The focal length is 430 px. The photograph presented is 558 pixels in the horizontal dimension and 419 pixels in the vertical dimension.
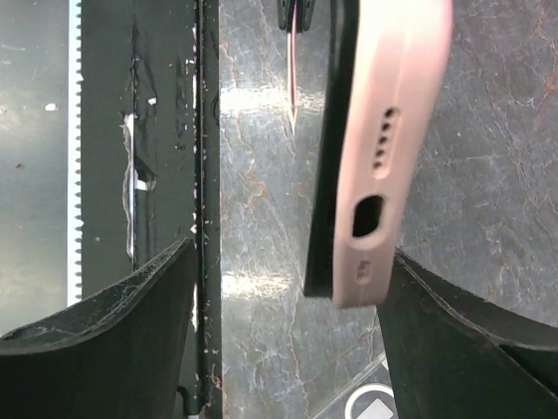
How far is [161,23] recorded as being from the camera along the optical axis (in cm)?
40.8

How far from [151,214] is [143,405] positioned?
32.7cm

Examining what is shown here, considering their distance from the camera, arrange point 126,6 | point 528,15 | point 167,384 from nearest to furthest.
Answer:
point 167,384, point 528,15, point 126,6

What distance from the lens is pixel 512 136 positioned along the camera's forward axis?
0.372 m

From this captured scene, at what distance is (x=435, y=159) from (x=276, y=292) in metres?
0.187

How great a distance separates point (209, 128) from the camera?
40.6 cm

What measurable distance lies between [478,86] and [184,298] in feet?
1.140

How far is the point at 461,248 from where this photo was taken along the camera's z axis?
37.7cm

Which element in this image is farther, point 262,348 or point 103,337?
point 262,348

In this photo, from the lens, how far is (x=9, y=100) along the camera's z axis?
42.4 cm

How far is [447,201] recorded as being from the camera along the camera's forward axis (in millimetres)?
379

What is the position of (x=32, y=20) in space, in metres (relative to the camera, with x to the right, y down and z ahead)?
(-0.244, -0.187, 0.422)

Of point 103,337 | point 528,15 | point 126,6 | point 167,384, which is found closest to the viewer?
point 103,337

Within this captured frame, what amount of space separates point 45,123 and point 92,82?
62mm

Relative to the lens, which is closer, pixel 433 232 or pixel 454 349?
pixel 454 349

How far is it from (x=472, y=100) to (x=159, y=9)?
0.305 metres

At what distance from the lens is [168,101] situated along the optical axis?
0.407 metres

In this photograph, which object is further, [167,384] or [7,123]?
[7,123]

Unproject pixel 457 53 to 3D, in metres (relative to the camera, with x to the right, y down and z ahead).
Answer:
(0.161, -0.141, 0.377)

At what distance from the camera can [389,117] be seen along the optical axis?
2.34 inches

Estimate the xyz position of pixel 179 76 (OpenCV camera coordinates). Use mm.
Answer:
(-94, -127, 406)

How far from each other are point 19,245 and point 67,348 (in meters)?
0.421

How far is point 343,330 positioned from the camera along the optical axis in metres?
0.389
